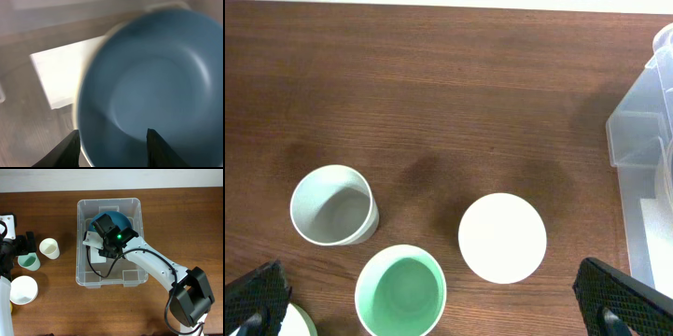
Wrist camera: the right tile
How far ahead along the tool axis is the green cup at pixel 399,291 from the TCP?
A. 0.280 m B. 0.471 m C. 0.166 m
C.
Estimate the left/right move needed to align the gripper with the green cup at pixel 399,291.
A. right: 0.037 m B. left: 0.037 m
B.
